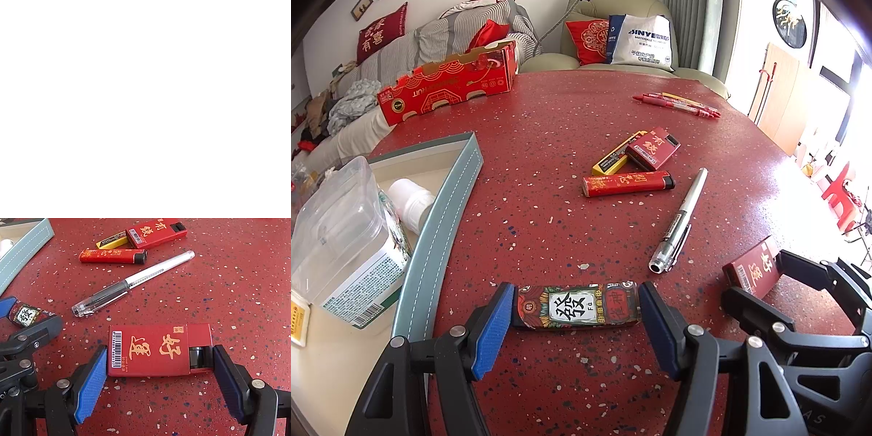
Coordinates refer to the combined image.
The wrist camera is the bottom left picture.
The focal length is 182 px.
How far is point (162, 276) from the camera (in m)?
0.173
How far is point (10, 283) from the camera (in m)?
0.182
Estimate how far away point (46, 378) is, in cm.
11.2
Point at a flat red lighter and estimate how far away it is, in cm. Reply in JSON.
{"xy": [156, 351], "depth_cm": 11.0}
